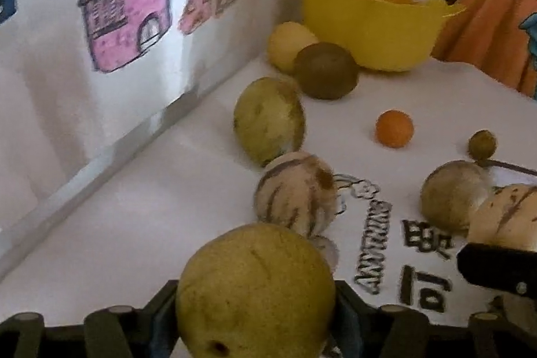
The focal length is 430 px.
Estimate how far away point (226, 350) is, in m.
0.113
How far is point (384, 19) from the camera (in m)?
0.415
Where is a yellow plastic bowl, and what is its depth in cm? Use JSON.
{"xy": [385, 36], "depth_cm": 43.4}
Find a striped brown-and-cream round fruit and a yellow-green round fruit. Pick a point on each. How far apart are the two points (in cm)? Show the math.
Striped brown-and-cream round fruit: at (295, 196), depth ≈ 22.5 cm
Yellow-green round fruit: at (256, 292), depth ≈ 11.2 cm
Gap in the image plane ≈ 3.1 cm
Depth gap = 22.5 − 11.2 = 11.3 cm
Distance = √(gap in the image plane² + depth gap²) = √(3.1² + 11.3²) = 11.7 cm
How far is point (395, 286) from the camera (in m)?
0.226
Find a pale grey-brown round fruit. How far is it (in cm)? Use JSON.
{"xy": [456, 188], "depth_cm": 25.1}
